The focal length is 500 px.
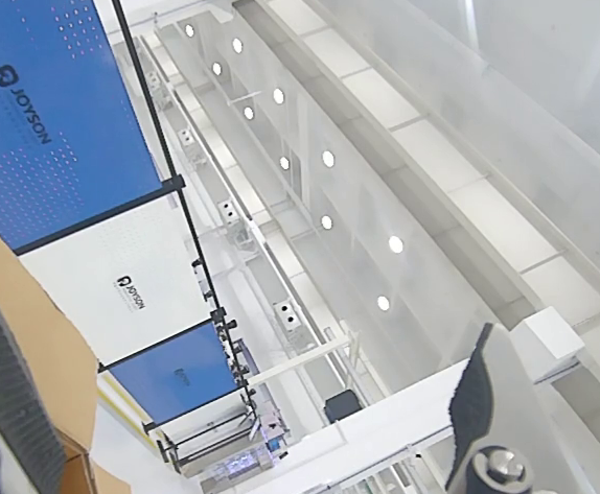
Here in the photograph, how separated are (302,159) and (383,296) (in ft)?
10.332

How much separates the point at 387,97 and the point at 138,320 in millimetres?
7443

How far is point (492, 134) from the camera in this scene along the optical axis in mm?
8711

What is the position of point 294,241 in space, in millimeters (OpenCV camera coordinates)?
(-109, -99, 10165)

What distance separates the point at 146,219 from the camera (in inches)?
111.78

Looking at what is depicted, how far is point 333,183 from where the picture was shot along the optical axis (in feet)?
32.734

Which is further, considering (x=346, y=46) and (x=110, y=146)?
(x=346, y=46)

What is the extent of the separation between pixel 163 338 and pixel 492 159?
7.029m

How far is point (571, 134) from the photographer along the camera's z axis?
7.595 meters

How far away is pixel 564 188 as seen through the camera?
803.9 centimetres

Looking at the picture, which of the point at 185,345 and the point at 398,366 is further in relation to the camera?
the point at 398,366

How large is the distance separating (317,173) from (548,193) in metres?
4.078

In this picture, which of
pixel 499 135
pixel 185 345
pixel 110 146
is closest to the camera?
pixel 110 146

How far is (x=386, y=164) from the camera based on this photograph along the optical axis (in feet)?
31.672

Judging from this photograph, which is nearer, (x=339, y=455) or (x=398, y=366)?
(x=339, y=455)

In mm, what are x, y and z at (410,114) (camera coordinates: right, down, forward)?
(1936, -2339, 9466)

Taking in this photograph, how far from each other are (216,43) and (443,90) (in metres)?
4.976

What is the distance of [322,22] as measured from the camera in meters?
10.323

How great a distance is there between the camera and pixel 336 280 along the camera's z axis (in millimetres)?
9973

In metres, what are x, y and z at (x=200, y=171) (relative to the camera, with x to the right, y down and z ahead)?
(-1.948, -1.483, 9.904)

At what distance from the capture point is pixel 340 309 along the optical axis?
9.678m

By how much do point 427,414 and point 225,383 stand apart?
370.2cm

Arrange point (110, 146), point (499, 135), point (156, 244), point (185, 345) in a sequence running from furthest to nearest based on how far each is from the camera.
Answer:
point (499, 135) > point (185, 345) > point (156, 244) > point (110, 146)
